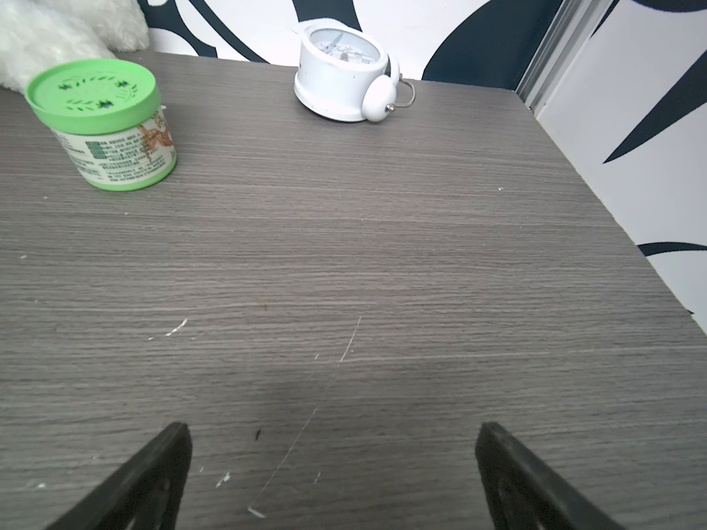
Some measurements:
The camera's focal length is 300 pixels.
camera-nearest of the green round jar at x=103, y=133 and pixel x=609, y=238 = green round jar at x=103, y=133
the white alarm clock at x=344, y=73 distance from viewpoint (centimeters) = 25.5
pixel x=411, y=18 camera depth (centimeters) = 36.3
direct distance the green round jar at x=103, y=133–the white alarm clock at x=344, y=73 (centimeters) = 18.2
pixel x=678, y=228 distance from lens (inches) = 10.7
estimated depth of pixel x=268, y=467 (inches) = 5.0
